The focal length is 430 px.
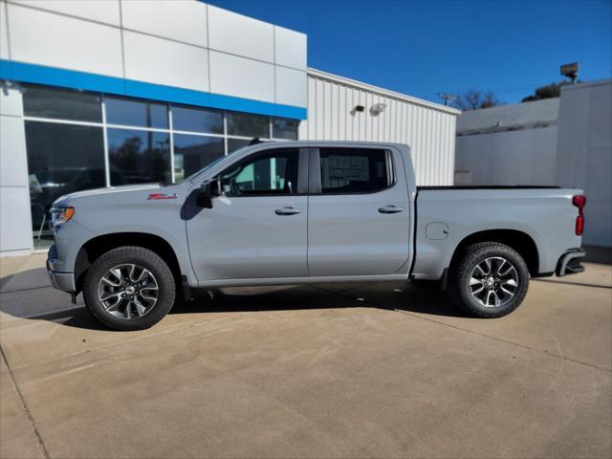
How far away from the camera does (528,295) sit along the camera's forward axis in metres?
5.95

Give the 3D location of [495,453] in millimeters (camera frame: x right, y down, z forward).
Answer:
(1100, 1300, 2473)

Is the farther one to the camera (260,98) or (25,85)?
(260,98)

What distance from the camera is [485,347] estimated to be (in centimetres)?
401

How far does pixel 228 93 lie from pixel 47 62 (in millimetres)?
4232

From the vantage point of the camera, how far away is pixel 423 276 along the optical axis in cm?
484

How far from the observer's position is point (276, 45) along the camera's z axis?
40.4 feet

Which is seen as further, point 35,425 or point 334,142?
point 334,142

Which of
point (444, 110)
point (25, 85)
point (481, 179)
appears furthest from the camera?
point (481, 179)

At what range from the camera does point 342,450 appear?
8.15ft

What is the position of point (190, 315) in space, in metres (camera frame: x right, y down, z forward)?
(-1.33, 0.99, 4.93)

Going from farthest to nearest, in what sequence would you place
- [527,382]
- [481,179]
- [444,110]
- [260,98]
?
[481,179]
[444,110]
[260,98]
[527,382]

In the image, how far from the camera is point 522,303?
5.51 m

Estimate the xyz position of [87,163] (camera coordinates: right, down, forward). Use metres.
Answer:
(-5.05, -1.51, 9.85)

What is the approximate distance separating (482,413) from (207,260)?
9.37ft

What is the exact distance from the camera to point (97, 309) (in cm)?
423

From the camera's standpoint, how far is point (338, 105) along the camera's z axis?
552 inches

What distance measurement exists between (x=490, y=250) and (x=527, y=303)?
1.33m

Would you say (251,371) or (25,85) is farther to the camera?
(25,85)

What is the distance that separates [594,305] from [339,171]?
12.3ft

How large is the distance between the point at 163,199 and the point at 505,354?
141 inches

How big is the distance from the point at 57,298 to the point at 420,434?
16.3ft

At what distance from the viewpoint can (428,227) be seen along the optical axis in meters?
4.70
